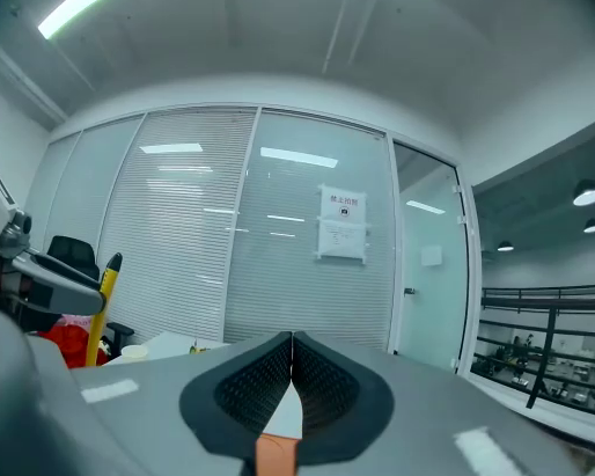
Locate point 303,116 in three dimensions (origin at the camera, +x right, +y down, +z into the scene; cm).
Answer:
(5.0, -95.8, 123.8)

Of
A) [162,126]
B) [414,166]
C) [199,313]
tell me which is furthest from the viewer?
[414,166]

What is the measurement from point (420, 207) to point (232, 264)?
1925 millimetres

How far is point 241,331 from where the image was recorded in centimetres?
90.6

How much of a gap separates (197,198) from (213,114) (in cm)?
74.9

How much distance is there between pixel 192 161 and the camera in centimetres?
106.9

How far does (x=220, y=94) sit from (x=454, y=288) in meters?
2.766

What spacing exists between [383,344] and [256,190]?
1311 millimetres

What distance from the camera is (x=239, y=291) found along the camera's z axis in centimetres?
95.2

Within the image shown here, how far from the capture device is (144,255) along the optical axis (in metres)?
0.916

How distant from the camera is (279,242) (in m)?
1.033

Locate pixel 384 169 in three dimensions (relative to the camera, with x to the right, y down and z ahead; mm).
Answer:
(667, -530, 1228)

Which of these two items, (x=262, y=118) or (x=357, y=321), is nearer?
(x=357, y=321)

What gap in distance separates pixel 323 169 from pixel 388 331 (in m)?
1.179

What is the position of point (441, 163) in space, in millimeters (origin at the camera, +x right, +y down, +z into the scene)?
(1453, -771, 1423)

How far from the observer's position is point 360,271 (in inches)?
41.55

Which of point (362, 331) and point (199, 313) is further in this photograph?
point (362, 331)

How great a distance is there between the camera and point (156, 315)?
0.856 metres

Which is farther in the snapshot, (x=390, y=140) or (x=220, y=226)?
(x=390, y=140)

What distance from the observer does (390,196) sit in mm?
1187

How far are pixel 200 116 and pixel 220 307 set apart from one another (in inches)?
56.40

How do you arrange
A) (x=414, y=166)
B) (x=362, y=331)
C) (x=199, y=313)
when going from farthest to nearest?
(x=414, y=166), (x=362, y=331), (x=199, y=313)

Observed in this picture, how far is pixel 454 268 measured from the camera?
1360mm
